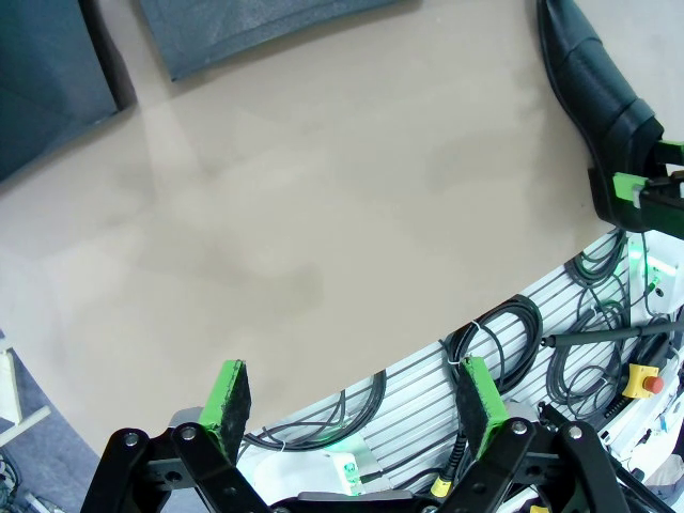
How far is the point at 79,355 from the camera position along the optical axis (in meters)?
0.291

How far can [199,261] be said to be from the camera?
0.297m

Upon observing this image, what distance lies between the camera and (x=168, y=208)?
11.02 inches

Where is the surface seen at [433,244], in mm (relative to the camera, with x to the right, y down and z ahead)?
(81, -15, 338)

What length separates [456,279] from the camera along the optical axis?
1.161 ft

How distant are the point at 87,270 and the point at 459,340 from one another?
0.471 m

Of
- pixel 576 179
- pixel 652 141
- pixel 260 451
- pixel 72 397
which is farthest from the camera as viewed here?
pixel 260 451

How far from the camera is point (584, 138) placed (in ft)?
1.127

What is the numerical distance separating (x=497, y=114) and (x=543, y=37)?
0.336 ft

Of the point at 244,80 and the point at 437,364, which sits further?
the point at 437,364

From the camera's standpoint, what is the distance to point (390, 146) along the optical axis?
30.6 cm

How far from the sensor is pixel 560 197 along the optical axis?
359mm

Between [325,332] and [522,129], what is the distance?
267 mm

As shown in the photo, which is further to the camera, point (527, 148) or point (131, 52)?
point (527, 148)

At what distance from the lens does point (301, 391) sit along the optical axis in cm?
35.0

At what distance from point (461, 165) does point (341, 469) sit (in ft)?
1.487

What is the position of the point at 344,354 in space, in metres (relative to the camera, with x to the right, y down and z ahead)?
(0.002, 0.086, 0.348)

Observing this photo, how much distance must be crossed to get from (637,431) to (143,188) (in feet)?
3.446

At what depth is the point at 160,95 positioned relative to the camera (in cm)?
25.5

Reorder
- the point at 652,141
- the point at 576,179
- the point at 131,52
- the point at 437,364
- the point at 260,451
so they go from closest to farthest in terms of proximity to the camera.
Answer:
the point at 131,52 < the point at 652,141 < the point at 576,179 < the point at 260,451 < the point at 437,364

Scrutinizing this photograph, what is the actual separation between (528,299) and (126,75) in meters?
0.591

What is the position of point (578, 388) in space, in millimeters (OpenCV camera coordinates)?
(489, 264, 663)

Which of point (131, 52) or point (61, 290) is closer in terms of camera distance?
point (131, 52)
